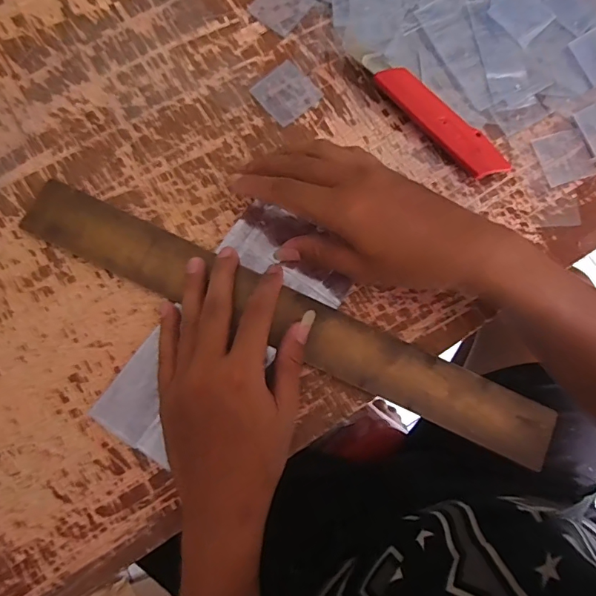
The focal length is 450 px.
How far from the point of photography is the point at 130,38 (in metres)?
0.39

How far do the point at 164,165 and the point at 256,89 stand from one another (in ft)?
0.34

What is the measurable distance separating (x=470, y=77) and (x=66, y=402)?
42.6 cm

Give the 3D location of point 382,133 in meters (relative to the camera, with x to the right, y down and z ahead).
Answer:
(0.073, -0.141, 0.387)

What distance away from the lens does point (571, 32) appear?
401mm

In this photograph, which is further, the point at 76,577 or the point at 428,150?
the point at 428,150

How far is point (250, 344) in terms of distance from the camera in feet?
0.98

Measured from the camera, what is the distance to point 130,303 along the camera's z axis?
347 mm

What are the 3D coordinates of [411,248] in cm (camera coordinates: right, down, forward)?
(7.4, -3.2, 29.1)

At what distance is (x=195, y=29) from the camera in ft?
1.31

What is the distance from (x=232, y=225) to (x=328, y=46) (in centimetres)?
18.6

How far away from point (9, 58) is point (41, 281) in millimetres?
200

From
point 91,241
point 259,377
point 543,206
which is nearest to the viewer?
point 259,377

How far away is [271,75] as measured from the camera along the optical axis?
0.39m

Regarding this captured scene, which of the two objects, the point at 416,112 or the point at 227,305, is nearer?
the point at 227,305

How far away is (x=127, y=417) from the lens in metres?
0.33

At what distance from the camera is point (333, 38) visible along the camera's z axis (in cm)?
40.0

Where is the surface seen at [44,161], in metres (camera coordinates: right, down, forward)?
(-0.207, -0.111, 0.367)

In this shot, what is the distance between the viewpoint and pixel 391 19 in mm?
398

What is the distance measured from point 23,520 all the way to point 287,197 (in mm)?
295

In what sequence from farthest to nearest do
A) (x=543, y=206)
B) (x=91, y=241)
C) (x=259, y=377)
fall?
(x=543, y=206) → (x=91, y=241) → (x=259, y=377)

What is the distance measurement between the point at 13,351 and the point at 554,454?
0.56 m
